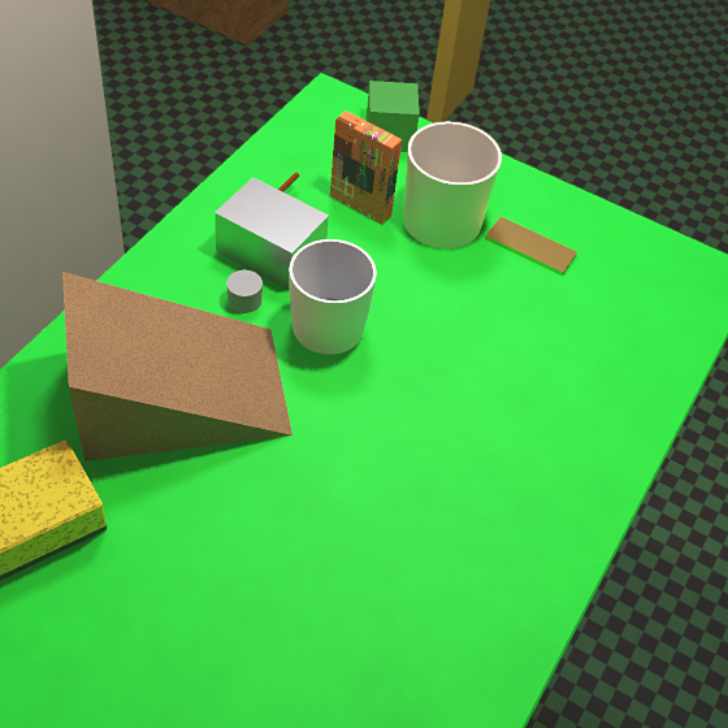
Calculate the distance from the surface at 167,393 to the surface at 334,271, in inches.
8
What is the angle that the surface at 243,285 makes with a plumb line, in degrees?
90
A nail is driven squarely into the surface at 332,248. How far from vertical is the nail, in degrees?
88
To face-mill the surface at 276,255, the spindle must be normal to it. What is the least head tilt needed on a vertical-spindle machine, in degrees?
90
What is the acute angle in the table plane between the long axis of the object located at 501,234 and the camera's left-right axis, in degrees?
31
